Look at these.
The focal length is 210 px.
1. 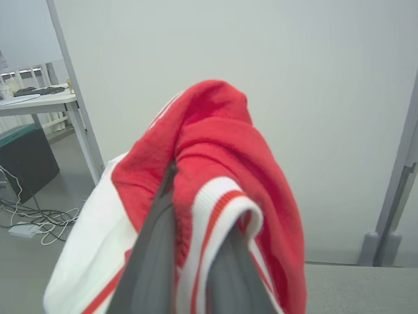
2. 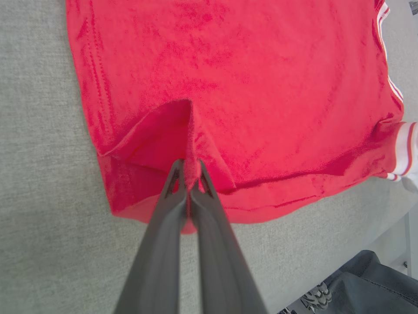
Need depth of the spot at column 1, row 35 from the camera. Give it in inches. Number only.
4.1
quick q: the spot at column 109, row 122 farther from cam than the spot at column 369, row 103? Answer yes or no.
no
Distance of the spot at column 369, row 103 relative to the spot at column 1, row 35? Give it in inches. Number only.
14.4
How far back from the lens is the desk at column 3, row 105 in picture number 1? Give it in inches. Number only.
33.0
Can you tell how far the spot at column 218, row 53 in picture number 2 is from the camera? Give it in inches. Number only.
6.6
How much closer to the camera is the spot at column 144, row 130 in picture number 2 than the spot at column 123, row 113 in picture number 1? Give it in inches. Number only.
22.5
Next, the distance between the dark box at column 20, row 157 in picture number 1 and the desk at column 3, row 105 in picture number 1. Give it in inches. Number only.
29.3
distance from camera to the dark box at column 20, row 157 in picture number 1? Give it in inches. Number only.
54.8
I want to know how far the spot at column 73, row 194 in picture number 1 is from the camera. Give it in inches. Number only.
59.1
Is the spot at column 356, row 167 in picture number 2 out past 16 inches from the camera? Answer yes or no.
no
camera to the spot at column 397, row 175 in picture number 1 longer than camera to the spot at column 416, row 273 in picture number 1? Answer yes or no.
yes
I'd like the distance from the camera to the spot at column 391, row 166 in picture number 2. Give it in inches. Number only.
10.0
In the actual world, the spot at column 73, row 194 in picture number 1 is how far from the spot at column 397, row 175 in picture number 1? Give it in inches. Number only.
70.4
